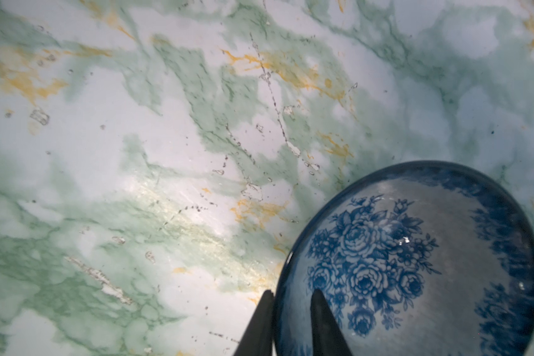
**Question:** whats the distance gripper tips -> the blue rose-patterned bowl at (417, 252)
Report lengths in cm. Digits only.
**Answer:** 8.8

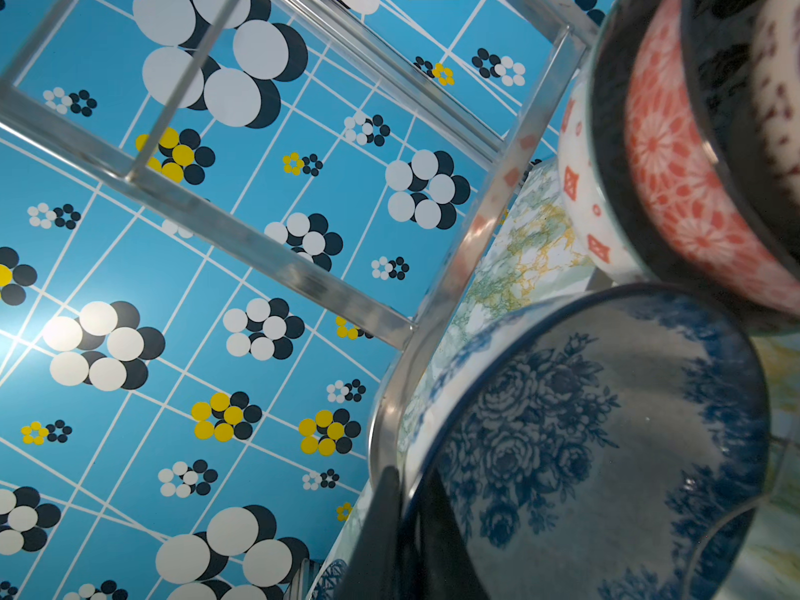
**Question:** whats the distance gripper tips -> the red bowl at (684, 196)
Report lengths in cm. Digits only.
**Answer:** 10.0

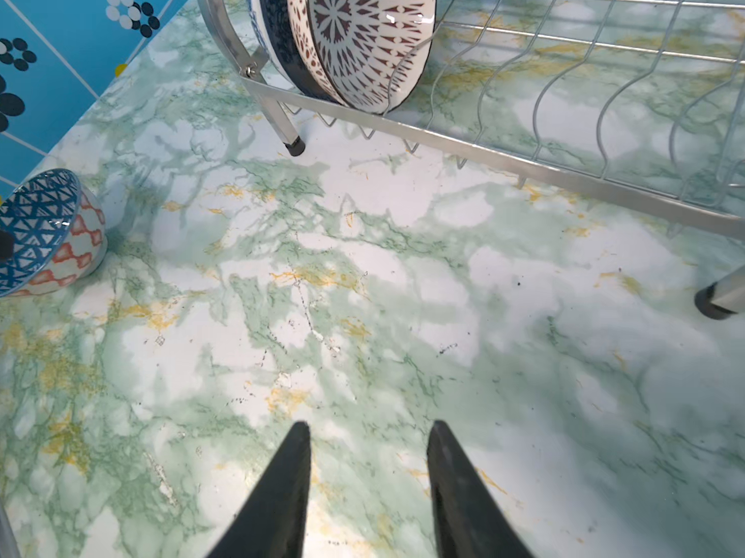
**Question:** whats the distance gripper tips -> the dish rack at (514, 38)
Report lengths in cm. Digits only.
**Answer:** 32.8

